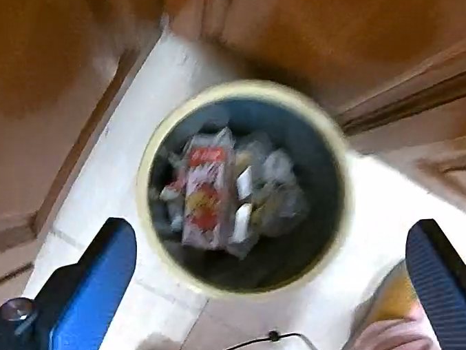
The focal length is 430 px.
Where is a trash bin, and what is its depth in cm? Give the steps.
Position in the image: (246, 106)
Edges: (136, 198), (347, 179)
Size in pixels = sqrt((347 - 136)**2 + (198 - 179)**2) = 212 px
Real size ~ 23.1 cm
Depth = focal length * real size / size in pixels = 430 * 23.1 / 212 = 46.9 cm
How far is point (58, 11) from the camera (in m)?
0.276
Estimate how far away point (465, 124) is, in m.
0.368
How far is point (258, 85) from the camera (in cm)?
46.1
